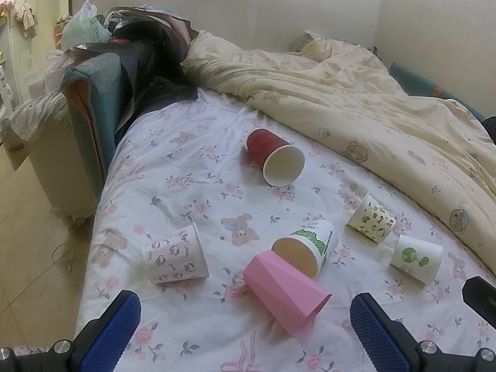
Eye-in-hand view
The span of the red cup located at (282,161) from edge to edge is 76mm.
